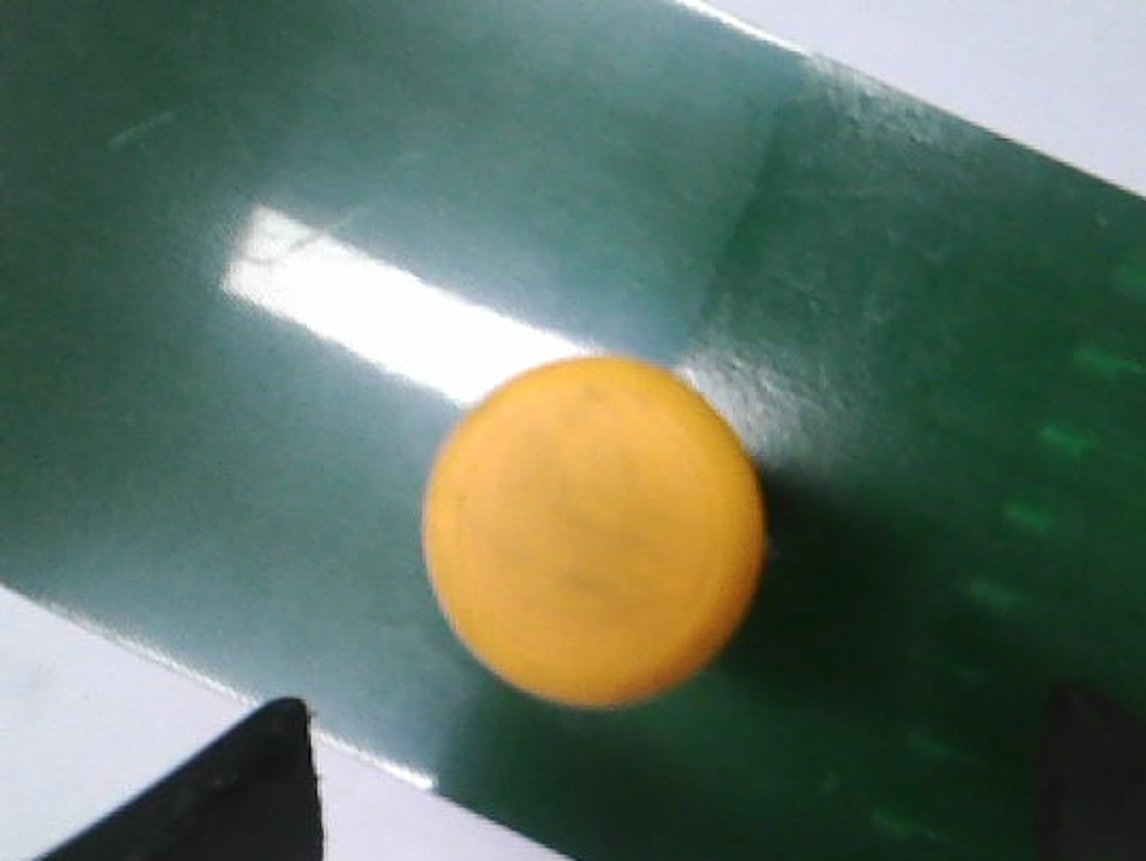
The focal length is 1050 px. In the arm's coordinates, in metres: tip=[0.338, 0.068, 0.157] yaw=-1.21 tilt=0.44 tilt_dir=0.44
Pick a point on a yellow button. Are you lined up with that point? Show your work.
Yellow button: at (593, 533)
Where the gripper would land: (714, 698)
Gap right in the image ~ -0.011 m
Gap up in the image ~ 0.027 m
Image right, in the arm's axes = (cos(yaw), sin(yaw)) = (cos(-1.21), sin(-1.21)) = (0.353, -0.936)
Image up, in the arm's axes = (-sin(yaw), cos(yaw)) = (0.936, 0.353)
Move = gap right * image right + gap up * image up = -0.011 * (0.353, -0.936) + 0.027 * (0.936, 0.353) = (0.021, 0.020) m
New position = tip + move = (0.338, 0.068) + (0.021, 0.020) = (0.359, 0.088) m
Distance to move = sqrt(0.021**2 + 0.020**2) = 0.029 m
Lined up (within 0.02 m)? 0.029 >= 0.02, so no
